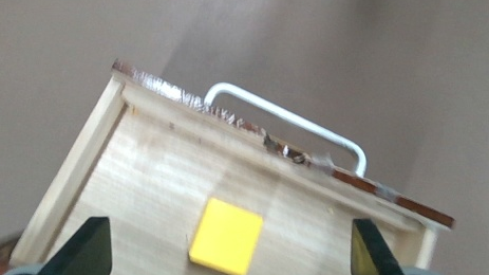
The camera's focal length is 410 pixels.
**Find the true width of the yellow block.**
5 centimetres

**Between the yellow block @ [226, 237] and the wooden box @ [153, 152], how far is it?**
11 centimetres

**From this vantage point, how far off is the handle?**
53 centimetres

